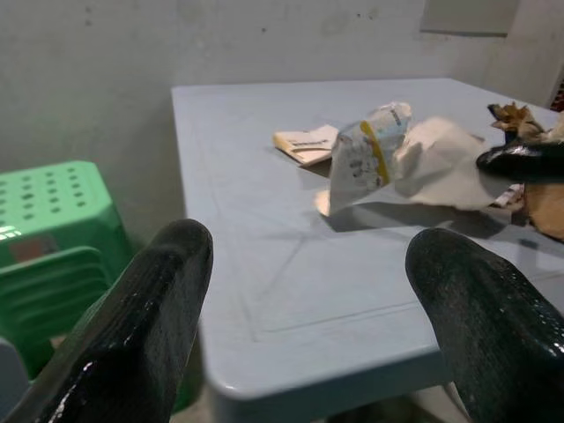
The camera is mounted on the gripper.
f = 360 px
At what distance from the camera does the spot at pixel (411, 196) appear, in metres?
0.332 m
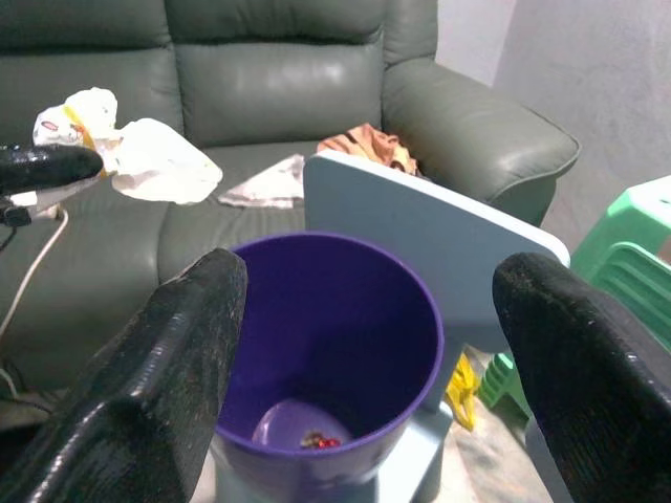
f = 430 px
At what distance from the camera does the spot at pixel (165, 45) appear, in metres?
1.059 m
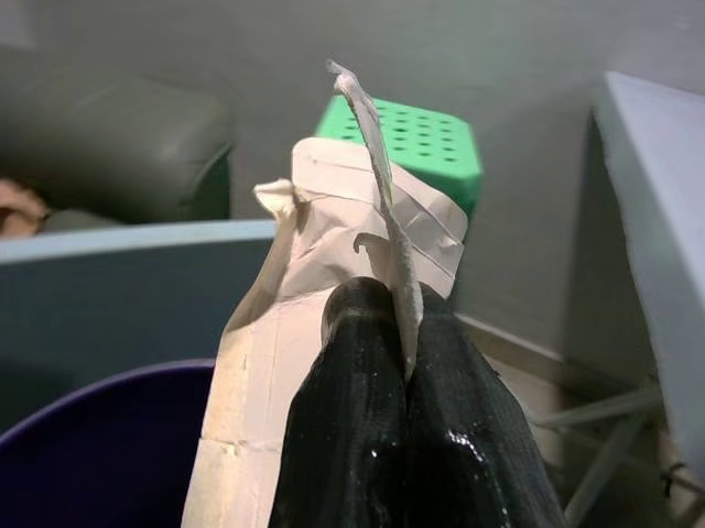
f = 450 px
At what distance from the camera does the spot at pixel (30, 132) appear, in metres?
0.867 m
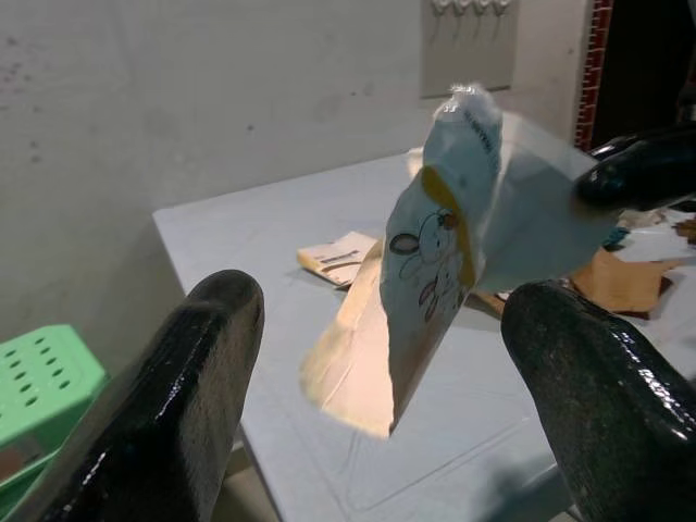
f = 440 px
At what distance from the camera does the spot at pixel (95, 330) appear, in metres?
0.870 m
